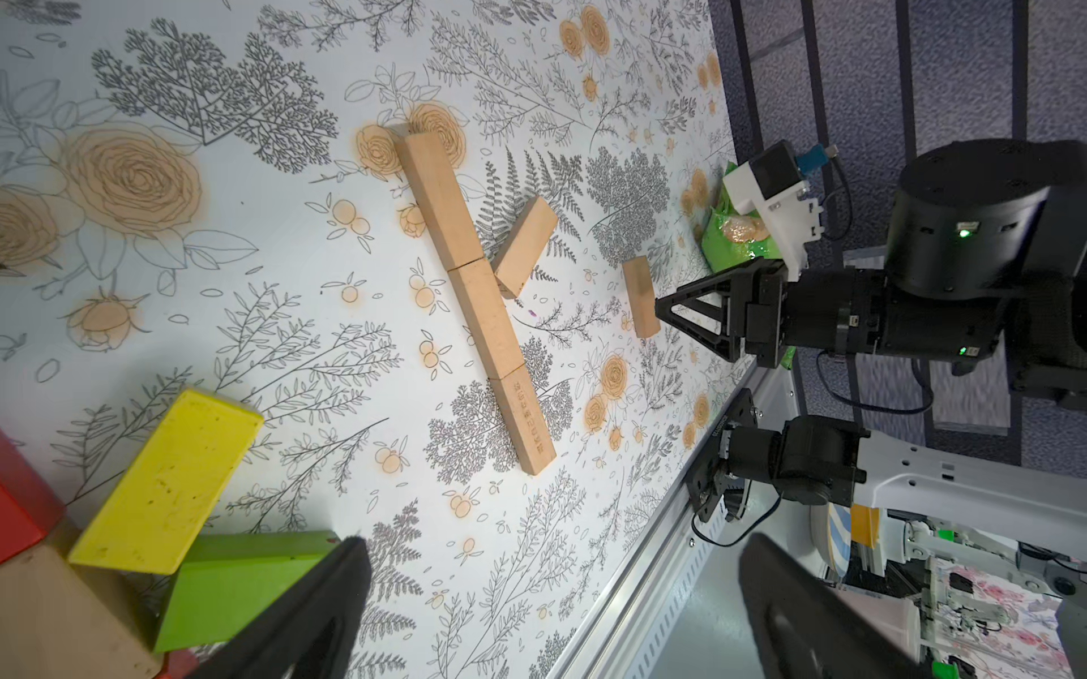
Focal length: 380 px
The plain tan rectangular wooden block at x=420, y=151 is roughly 2.7 cm across.
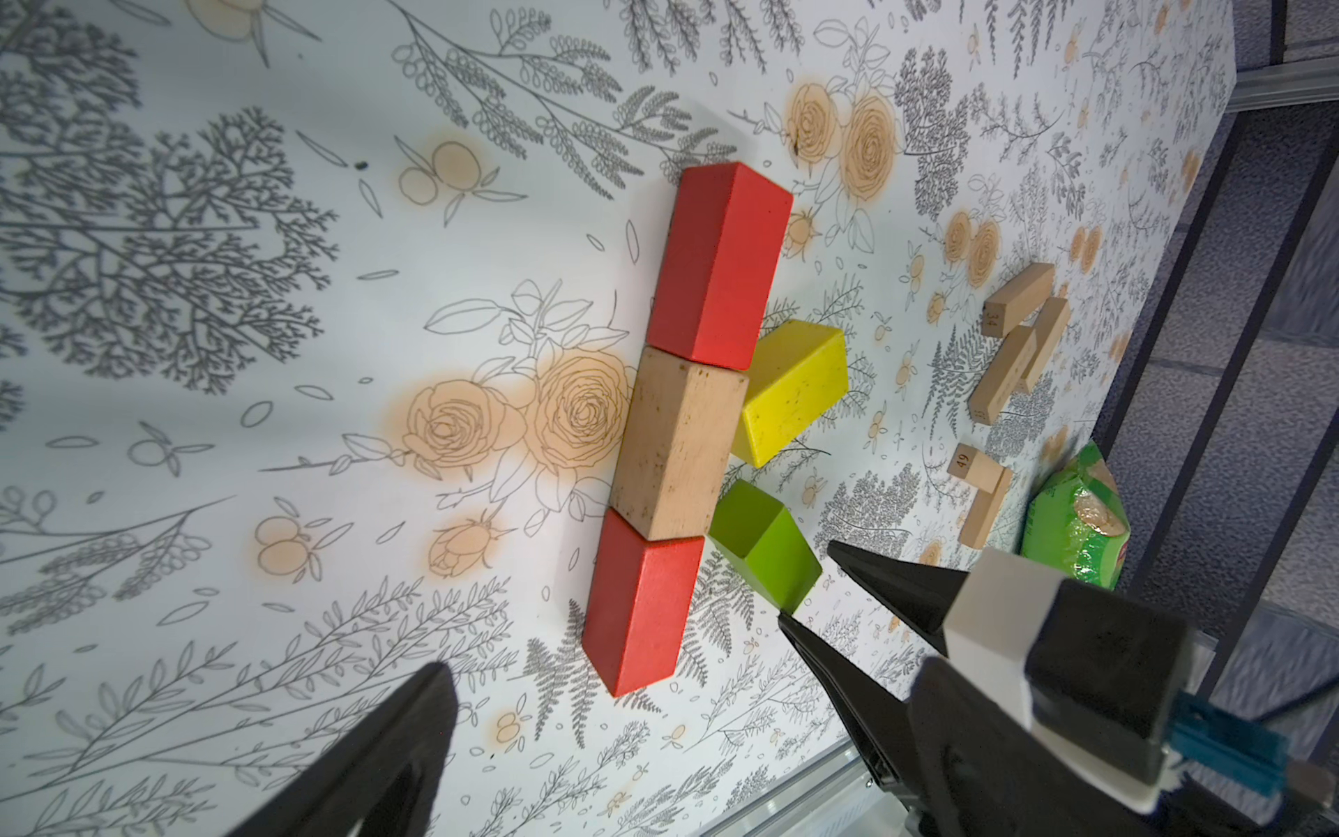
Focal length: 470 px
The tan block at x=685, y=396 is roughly 3.9 cm across.
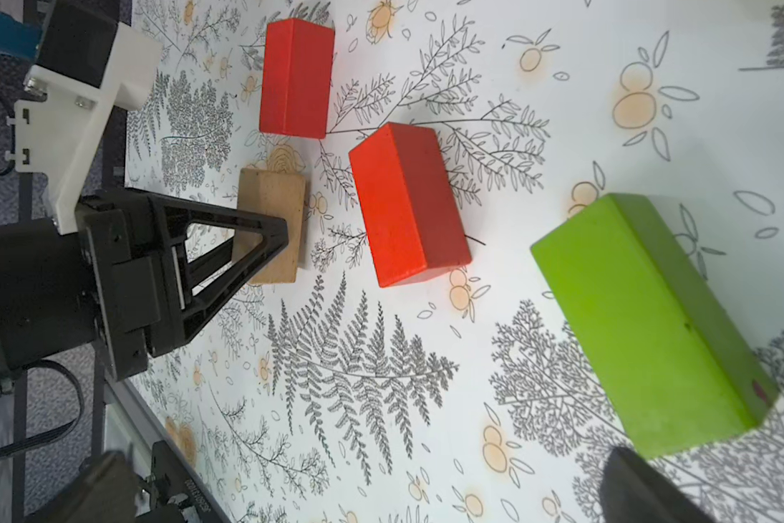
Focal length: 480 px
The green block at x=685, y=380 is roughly 3.8 cm across.
